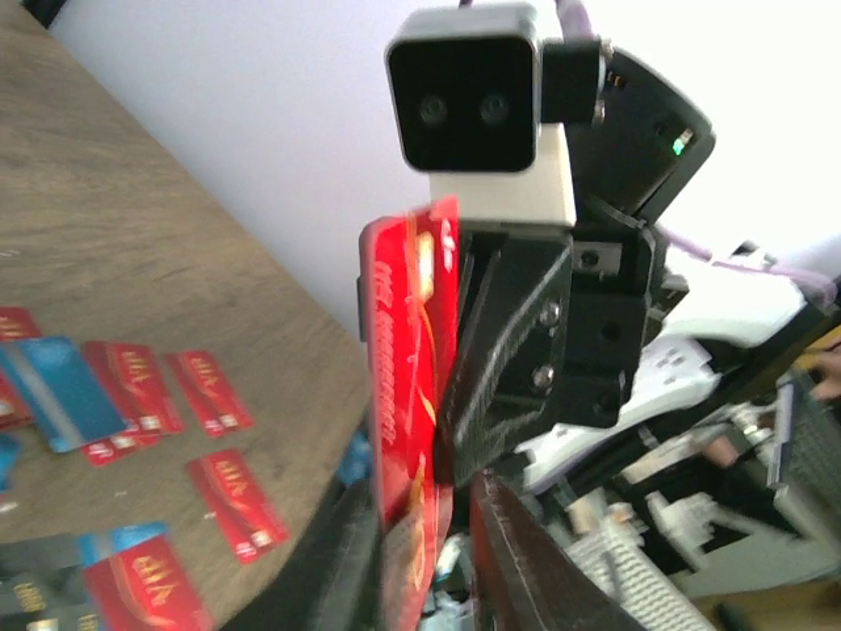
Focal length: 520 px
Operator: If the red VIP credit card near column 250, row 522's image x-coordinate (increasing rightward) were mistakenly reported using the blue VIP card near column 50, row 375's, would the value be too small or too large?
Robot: too small
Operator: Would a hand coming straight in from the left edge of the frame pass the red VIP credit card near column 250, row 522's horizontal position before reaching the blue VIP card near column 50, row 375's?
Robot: no
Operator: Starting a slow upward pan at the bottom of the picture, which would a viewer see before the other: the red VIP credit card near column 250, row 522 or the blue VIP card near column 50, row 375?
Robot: the red VIP credit card
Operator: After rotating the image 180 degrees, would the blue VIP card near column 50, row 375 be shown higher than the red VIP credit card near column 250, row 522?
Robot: no
